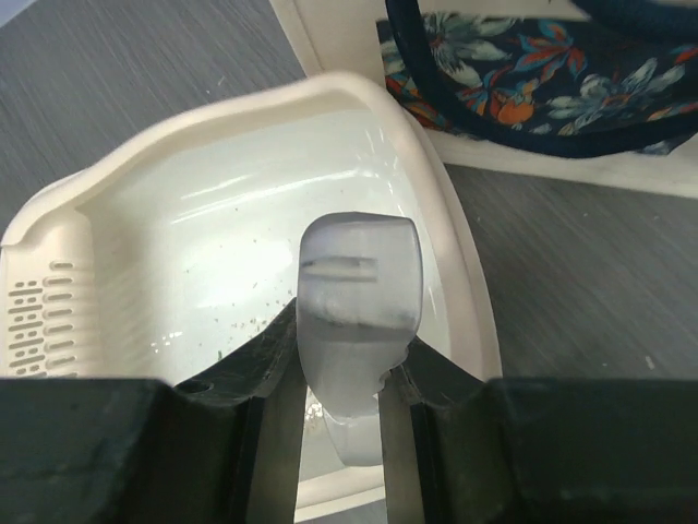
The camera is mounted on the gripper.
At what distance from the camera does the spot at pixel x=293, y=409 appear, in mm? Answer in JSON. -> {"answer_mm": 101}
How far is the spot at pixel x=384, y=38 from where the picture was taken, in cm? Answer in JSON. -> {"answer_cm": 27.5}
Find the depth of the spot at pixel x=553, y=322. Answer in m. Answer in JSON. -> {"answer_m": 0.351}
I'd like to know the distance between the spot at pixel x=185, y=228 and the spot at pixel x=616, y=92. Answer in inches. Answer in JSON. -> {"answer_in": 14.3}
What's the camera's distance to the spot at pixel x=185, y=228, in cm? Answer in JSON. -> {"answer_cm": 39.8}
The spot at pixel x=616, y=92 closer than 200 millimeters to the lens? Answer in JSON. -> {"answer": false}
